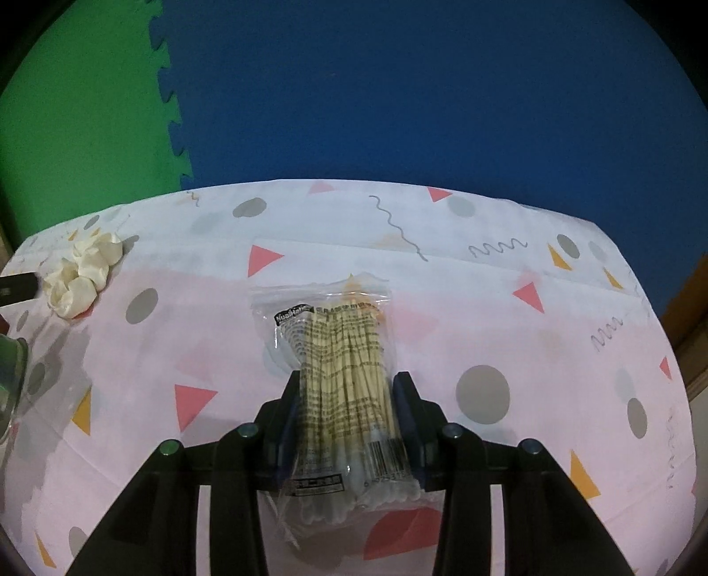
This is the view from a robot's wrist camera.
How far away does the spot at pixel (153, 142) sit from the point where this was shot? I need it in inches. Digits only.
8.6

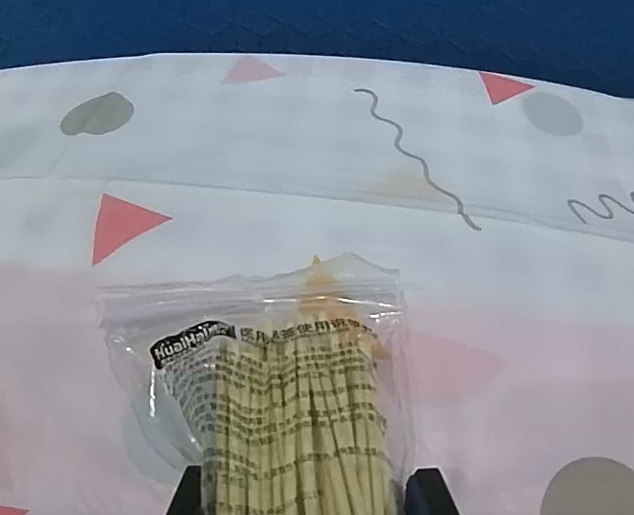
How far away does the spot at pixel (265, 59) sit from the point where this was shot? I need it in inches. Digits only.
10.1

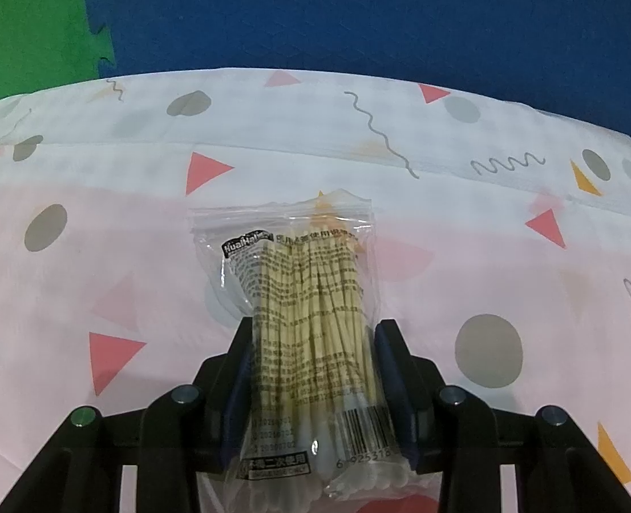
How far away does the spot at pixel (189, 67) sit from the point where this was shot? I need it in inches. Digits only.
9.8

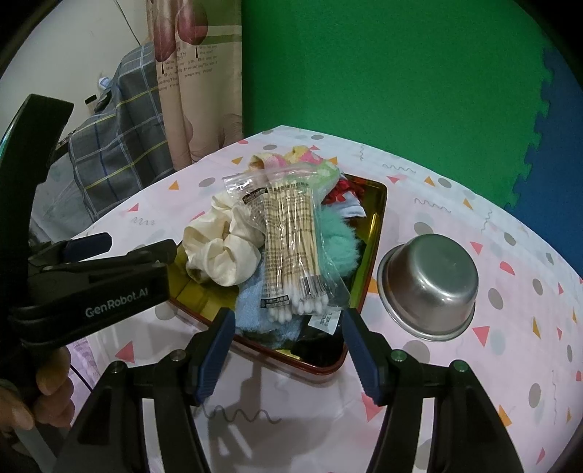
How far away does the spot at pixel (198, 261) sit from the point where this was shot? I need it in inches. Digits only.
6.8

